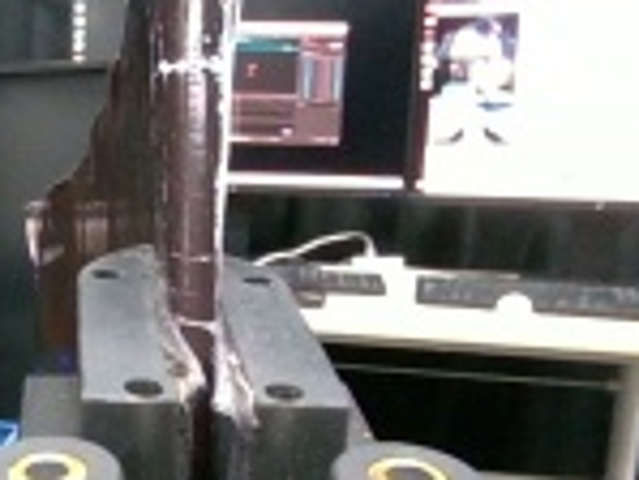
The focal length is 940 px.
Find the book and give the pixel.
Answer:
(177, 62)

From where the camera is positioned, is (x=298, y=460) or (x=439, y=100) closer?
(x=298, y=460)

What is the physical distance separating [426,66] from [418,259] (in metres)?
0.384

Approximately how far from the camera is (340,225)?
74.36 inches

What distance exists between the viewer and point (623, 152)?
65.57 inches

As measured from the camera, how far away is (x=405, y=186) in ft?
5.682

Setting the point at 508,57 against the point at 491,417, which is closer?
the point at 508,57

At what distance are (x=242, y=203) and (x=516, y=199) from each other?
0.501 m

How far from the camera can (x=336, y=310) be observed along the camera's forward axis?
144.0 centimetres

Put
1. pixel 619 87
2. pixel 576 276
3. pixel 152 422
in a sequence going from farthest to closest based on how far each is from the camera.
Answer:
pixel 576 276 > pixel 619 87 > pixel 152 422

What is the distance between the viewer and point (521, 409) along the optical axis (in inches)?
76.46

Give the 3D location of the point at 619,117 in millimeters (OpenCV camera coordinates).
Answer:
(462, -192, 1661)

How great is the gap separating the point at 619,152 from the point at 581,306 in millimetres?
300

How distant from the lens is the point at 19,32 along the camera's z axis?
1.969 m

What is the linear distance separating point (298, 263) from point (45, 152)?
1.698ft

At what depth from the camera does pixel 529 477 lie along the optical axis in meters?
1.819

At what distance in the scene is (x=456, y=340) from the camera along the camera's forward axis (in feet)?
4.416

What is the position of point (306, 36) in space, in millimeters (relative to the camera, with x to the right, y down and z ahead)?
(-33, -364, 1738)
